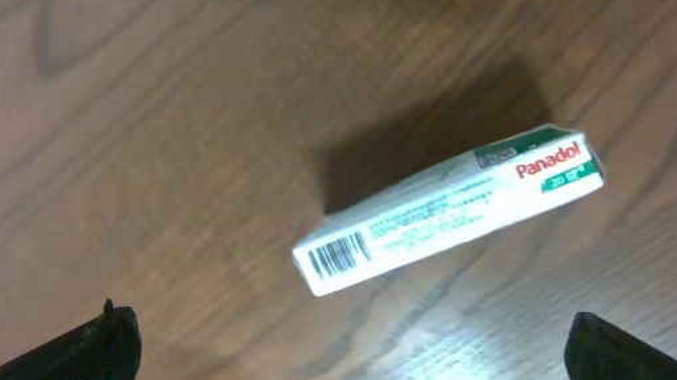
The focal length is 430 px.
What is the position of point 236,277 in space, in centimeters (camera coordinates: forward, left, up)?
(25.4, 5.9, -5.1)

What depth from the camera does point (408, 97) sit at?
0.694 feet

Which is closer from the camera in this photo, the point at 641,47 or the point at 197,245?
the point at 641,47

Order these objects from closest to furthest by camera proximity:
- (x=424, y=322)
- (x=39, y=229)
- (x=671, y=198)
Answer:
(x=671, y=198) < (x=424, y=322) < (x=39, y=229)

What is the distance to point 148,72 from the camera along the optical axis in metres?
0.247

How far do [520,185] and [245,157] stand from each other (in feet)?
0.479

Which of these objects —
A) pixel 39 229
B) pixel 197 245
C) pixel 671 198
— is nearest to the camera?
pixel 671 198

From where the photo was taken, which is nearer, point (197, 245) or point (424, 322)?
point (424, 322)

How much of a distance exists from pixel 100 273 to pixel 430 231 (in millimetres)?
222

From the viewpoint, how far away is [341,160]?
226mm

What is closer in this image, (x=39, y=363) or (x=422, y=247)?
(x=39, y=363)

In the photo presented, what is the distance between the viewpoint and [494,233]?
21.1 cm

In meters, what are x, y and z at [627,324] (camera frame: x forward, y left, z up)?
(0.202, -0.139, -0.065)

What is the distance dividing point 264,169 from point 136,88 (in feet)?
0.295

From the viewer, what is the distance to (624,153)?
0.190 metres

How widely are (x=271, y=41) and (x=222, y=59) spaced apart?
0.030 metres

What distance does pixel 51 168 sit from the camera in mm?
275

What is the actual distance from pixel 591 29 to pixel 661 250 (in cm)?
10.6

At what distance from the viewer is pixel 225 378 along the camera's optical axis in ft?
0.876

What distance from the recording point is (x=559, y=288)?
20.7 centimetres

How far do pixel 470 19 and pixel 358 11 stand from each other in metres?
0.054

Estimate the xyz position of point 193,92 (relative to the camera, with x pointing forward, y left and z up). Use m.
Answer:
(0.241, 0.080, 0.054)

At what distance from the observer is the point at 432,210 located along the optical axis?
164 millimetres
